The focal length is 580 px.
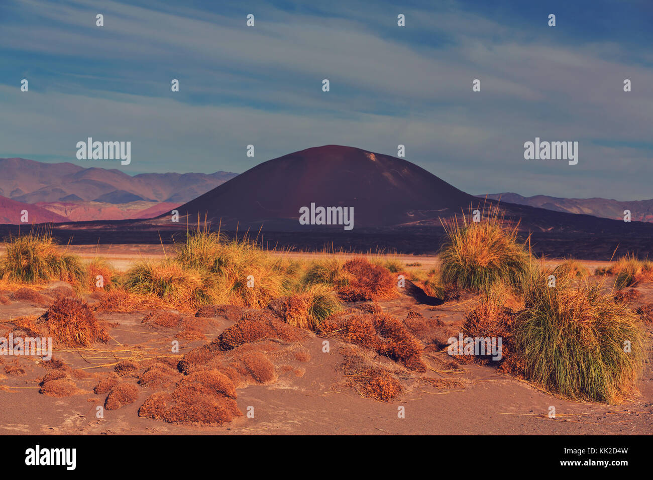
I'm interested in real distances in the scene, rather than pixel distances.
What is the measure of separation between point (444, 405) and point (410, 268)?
52.4 feet

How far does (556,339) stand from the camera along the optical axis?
256 inches

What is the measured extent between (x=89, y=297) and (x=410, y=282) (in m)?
6.93

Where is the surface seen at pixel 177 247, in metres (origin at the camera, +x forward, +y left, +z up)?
(12.04, 3.10, -0.16)

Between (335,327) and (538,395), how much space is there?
260cm

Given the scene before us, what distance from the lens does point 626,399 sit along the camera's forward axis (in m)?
6.38

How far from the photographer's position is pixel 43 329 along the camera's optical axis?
7453 mm

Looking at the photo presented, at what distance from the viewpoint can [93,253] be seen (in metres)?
31.7

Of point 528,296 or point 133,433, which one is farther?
point 528,296

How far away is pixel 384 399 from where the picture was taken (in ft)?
19.2

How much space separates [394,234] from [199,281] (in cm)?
4309

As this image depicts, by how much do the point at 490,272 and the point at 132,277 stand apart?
6662 mm

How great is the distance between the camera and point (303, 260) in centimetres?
1537

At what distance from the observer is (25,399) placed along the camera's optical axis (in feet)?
17.7

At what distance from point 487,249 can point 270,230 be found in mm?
55757

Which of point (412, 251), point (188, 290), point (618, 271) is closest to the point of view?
point (188, 290)

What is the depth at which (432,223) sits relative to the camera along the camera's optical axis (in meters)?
70.3

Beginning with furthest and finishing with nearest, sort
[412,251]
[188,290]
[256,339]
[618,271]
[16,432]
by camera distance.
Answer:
1. [412,251]
2. [618,271]
3. [188,290]
4. [256,339]
5. [16,432]

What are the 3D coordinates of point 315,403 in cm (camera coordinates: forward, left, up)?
(566, 11, -160)

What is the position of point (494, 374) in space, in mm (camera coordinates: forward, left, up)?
(6855, -1987, -1600)

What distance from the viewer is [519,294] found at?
10.6 metres
